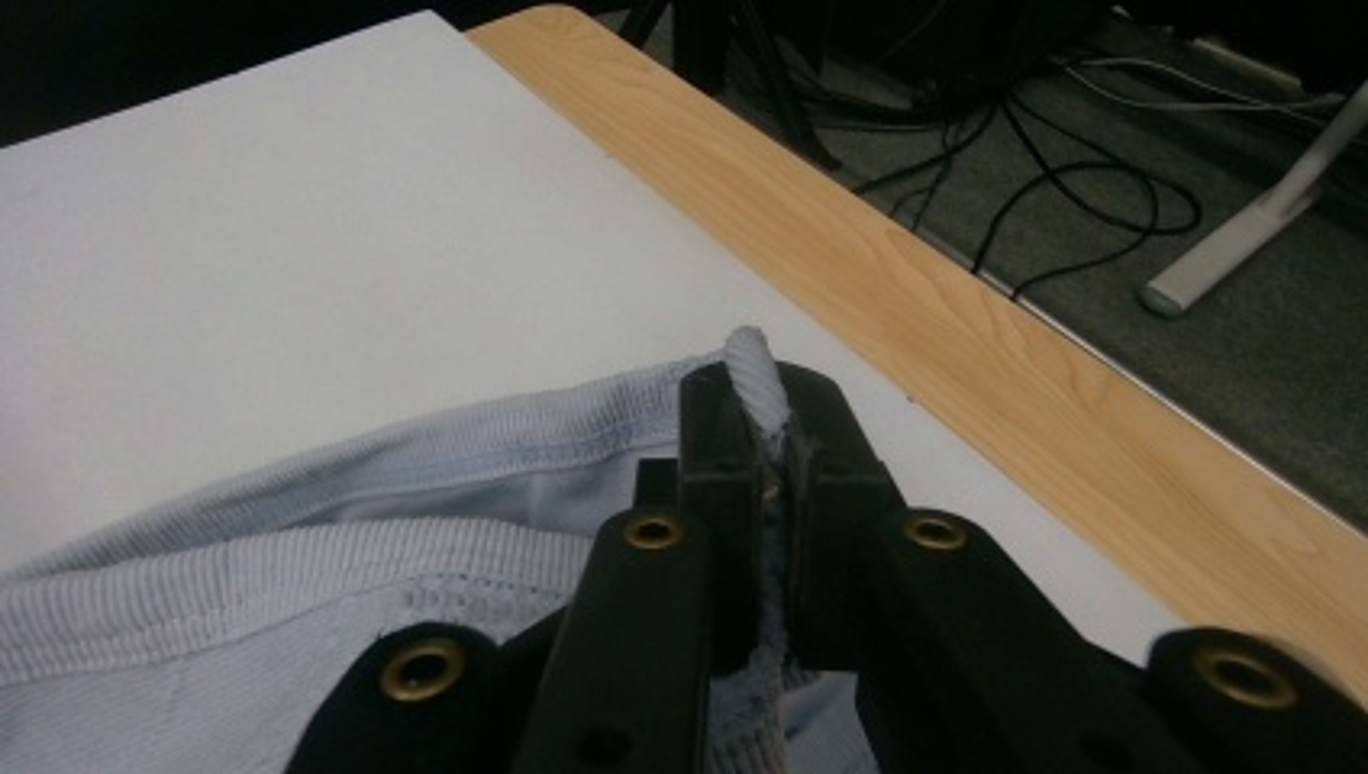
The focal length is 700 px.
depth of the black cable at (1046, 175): 142.3 cm
